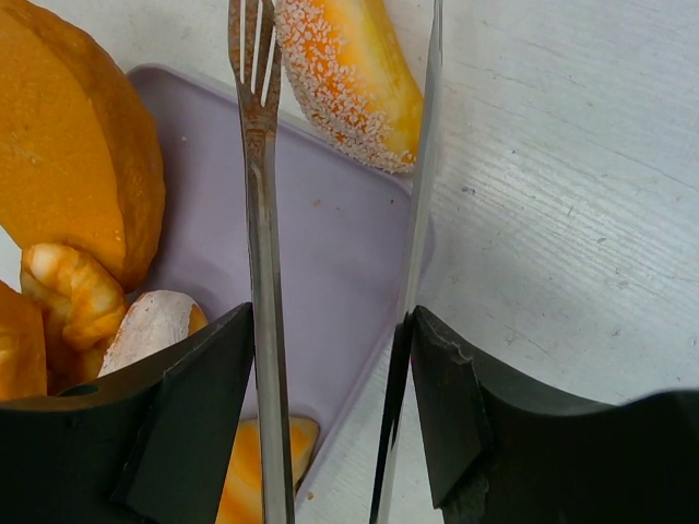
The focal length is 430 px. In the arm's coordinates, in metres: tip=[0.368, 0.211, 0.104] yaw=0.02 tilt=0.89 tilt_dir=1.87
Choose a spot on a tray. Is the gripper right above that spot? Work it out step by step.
Tray: at (343, 210)
Spot straight below the gripper: (390, 292)
Offset right in the image ≈ -0.026 m
Offset up in the image ≈ 0.045 m
Image right, in the arm's axes = (cos(yaw), sin(yaw)) = (cos(0.02), sin(0.02)) = (1.000, 0.020)
Image up, in the arm's axes = (-sin(yaw), cos(yaw)) = (-0.020, 1.000)
Move = offset right · image right + offset up · image up = -0.026 · (1.000, 0.020) + 0.045 · (-0.020, 1.000) = (-0.027, 0.044) m
New position = tip + move = (0.368, 0.211) + (-0.027, 0.044) = (0.341, 0.255) m
Distance to move = √((-0.027)² + 0.044²) = 0.052 m
Lined up (within 0.02 m)? 0.052 ≥ 0.02, so no
